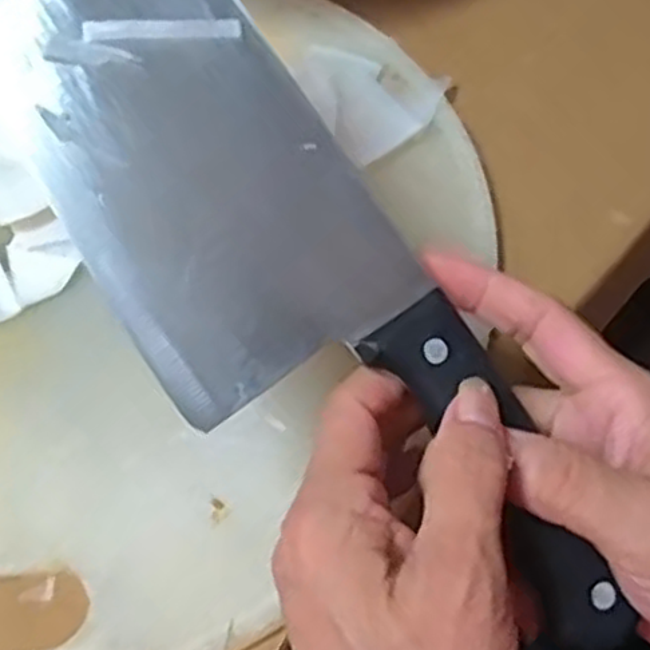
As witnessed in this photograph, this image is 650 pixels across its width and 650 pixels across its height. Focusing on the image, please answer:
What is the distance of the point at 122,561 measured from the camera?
0.30m

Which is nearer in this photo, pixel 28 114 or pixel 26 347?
pixel 28 114

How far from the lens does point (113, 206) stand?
254 millimetres

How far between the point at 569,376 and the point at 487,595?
0.252ft

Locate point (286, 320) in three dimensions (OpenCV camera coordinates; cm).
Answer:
(-1.1, -0.2, 25.8)

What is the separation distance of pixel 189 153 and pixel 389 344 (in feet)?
0.27

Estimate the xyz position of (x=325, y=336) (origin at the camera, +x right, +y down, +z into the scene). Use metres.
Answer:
(0.001, 0.003, 0.259)

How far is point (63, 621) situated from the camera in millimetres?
297

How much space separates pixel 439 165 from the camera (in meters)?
0.37

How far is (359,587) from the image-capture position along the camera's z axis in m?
0.21

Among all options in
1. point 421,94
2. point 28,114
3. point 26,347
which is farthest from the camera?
point 421,94

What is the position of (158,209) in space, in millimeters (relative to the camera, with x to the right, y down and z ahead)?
(-48, -34, 257)

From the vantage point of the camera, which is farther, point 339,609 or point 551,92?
point 551,92

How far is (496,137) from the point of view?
0.39 m

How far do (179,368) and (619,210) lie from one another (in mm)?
208

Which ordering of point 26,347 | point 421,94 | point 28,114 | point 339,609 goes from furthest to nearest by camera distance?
point 421,94, point 26,347, point 28,114, point 339,609

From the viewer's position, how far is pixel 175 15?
0.861ft

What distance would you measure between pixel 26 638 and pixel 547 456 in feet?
0.58

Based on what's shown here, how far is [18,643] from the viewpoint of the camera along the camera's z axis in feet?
0.96

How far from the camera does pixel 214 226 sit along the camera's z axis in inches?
10.18

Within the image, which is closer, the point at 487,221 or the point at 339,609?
the point at 339,609

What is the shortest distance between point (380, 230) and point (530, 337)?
5.6 cm

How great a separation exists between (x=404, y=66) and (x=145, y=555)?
9.54 inches
